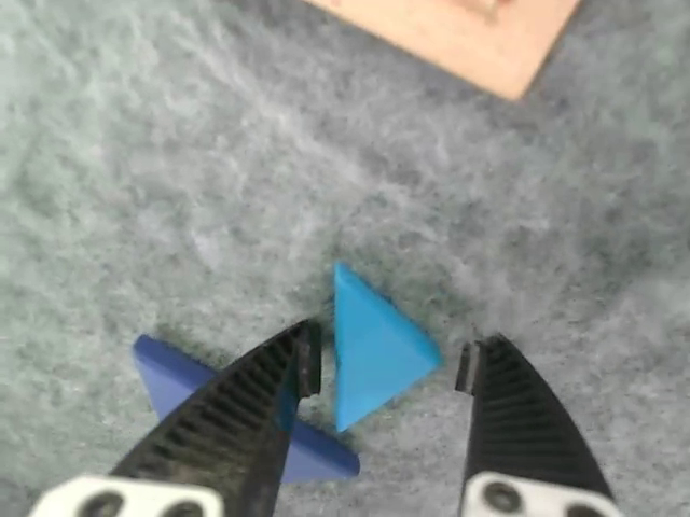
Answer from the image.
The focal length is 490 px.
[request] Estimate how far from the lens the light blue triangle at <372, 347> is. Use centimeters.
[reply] 11.1 cm
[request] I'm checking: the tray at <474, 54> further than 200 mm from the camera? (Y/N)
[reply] N
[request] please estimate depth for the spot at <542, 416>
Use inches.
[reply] 3.6 in
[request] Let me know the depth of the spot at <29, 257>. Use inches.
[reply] 4.4 in
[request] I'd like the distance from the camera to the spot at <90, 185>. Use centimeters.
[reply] 10.3 cm
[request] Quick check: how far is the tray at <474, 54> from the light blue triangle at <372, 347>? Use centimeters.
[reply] 6.4 cm
